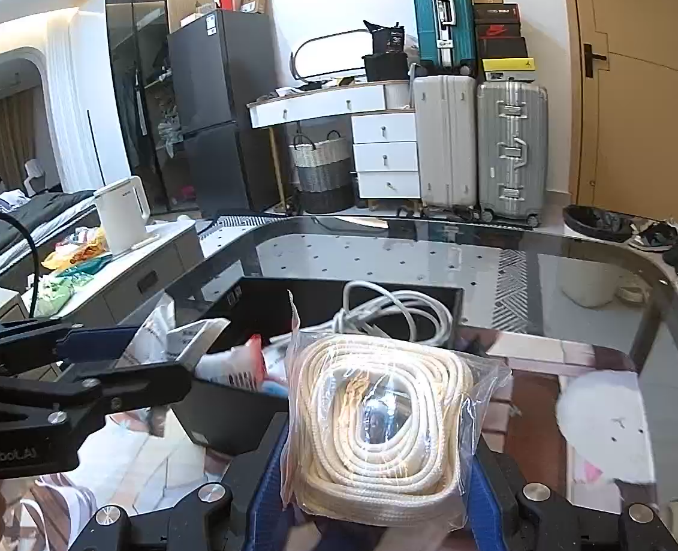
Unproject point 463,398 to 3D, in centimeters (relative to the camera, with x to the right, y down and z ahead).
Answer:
(3.8, 3.7, 10.4)

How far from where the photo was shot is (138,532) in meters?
0.058

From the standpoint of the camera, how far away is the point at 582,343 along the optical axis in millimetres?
276

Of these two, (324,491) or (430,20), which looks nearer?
(324,491)

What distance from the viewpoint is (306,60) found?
6.949 ft

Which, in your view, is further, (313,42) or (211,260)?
(313,42)

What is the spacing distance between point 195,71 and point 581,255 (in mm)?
2402

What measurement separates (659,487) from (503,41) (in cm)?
193.7

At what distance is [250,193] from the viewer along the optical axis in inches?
90.60

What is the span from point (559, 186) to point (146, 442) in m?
2.375

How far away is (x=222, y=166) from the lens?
7.428ft

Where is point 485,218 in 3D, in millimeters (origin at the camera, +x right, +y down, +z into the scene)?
(740, -309, 1769)

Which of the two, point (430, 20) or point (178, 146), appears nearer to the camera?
point (430, 20)

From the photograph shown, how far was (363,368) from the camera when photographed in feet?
0.387

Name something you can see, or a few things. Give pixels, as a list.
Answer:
- bagged rope coil [380,421]

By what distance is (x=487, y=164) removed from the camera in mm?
1655

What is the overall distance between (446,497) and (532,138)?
178.5 cm

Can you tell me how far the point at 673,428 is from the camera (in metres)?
0.168
